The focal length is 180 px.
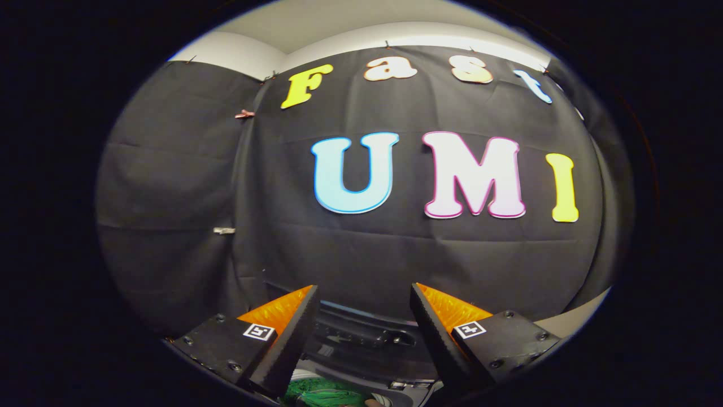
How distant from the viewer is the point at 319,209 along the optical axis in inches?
24.74

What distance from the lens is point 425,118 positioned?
53.3cm

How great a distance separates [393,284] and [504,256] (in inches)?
14.51

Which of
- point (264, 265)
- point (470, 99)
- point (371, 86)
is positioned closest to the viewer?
point (470, 99)

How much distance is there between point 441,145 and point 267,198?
27.74 inches

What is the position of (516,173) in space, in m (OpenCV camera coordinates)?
(0.482, -0.139, 0.437)

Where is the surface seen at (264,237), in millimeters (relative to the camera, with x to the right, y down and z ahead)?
(-443, 130, 707)

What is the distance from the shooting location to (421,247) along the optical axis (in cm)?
52.5

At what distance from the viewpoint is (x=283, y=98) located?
2.364 ft

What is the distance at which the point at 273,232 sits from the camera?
0.689 metres

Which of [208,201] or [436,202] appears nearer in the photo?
[436,202]

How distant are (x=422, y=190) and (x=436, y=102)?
0.387 metres

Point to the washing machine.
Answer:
[361,336]

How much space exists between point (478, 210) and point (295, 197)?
0.629 metres

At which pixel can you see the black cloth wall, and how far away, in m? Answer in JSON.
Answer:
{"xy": [350, 249], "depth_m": 0.590}

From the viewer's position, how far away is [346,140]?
24.02 inches

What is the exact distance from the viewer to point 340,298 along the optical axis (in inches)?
23.29

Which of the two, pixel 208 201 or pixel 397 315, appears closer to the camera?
pixel 397 315

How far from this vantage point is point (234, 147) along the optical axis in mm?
725
